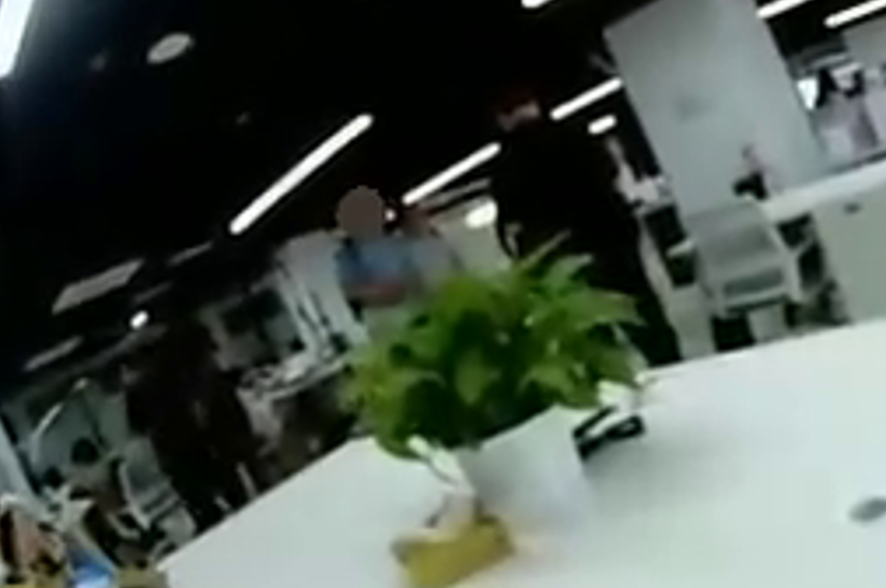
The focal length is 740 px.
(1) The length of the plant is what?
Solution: about 36.9 cm
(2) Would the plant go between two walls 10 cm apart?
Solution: no
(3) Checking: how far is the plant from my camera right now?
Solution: about 85.7 cm
